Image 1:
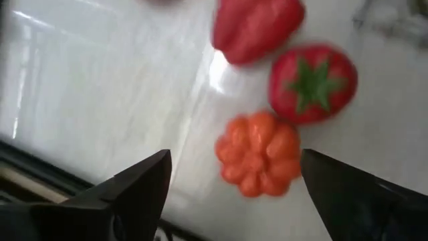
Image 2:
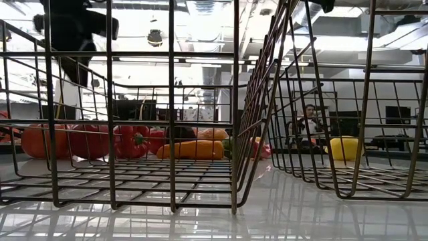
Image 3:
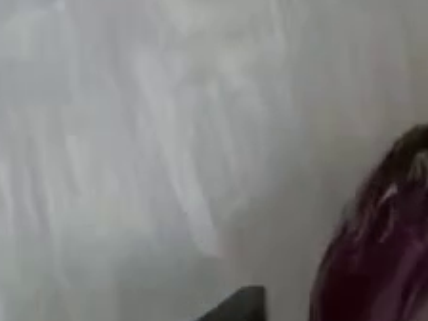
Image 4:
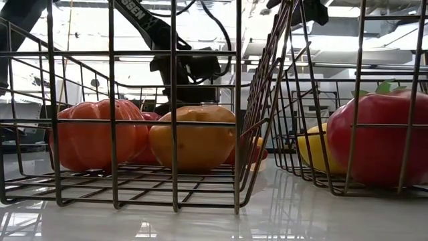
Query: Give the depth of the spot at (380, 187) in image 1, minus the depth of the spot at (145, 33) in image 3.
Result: -2.6 in
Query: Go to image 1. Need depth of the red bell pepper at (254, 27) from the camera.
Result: 6.4 in
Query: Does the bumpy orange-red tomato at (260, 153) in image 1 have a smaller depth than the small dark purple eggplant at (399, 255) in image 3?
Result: no
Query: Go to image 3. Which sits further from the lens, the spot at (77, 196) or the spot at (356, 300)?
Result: the spot at (77, 196)
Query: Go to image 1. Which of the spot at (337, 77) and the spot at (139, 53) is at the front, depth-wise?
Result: the spot at (337, 77)
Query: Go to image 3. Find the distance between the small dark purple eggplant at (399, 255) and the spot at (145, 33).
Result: 2.8 in
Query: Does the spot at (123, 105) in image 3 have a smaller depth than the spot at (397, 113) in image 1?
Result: yes
